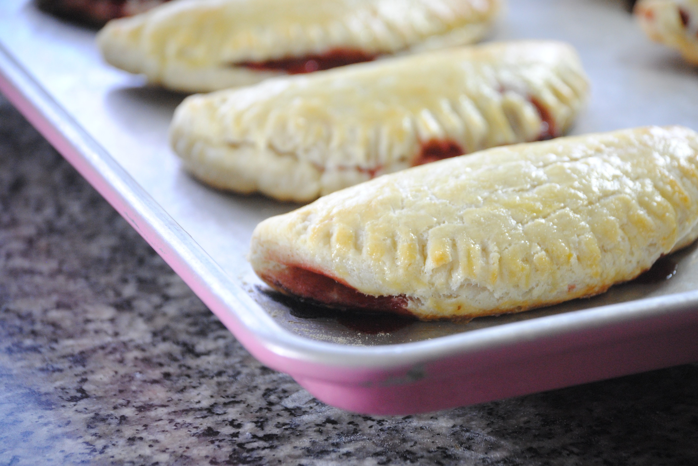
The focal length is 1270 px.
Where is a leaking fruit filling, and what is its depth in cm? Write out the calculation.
Position in the image: (331, 291)
Endpoints: (260, 275), (410, 314)
Size in pixels = sqrt((410 - 260)^2 + (314 - 275)^2) = 155 px
True size: about 4.0 cm
Distance = focal length * true size / size in pixels = 1270 * 4.0 / 155 = 32.8 cm
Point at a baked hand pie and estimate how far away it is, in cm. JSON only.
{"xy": [497, 226], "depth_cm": 32.2}
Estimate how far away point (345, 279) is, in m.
0.322
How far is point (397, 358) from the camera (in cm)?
26.6
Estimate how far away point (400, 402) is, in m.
0.274
